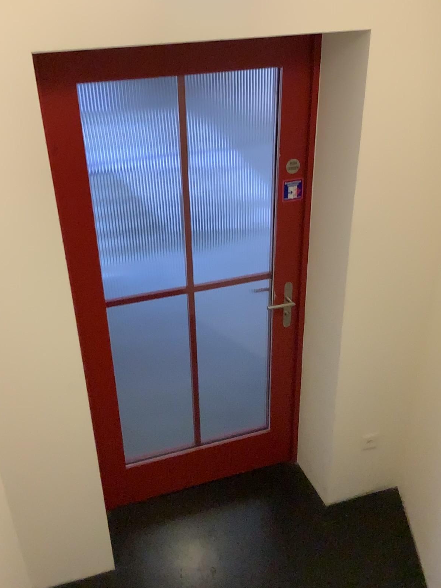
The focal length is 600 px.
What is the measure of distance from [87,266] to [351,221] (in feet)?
3.32

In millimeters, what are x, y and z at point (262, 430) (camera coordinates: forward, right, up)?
(3107, 217, -710)

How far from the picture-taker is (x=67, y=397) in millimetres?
2117

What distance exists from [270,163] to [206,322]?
1354mm

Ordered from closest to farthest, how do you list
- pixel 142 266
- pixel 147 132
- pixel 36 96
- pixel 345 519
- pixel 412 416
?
pixel 36 96 < pixel 412 416 < pixel 345 519 < pixel 147 132 < pixel 142 266

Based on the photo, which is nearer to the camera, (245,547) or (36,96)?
(36,96)

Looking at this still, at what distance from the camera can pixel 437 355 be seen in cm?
239

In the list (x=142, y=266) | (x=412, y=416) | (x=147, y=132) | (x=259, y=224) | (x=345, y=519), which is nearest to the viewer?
(x=412, y=416)

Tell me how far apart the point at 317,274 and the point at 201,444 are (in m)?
1.09

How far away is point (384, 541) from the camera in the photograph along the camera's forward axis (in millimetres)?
2710

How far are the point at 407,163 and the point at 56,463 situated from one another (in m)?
1.70

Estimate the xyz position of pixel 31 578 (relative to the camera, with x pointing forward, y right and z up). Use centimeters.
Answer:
(244, -78, -117)

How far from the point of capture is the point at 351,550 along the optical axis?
8.77 feet

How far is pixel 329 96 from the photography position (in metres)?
2.16

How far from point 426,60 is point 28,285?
1487 mm

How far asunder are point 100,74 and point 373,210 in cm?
107

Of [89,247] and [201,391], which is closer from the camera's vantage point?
[89,247]

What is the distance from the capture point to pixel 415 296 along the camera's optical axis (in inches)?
97.1

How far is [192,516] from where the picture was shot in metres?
2.84

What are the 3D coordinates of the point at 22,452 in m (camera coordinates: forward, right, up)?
(2.15, -0.72, -0.58)

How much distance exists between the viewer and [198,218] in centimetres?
399

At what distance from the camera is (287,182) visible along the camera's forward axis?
2.44 m

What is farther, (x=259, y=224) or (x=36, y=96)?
(x=259, y=224)
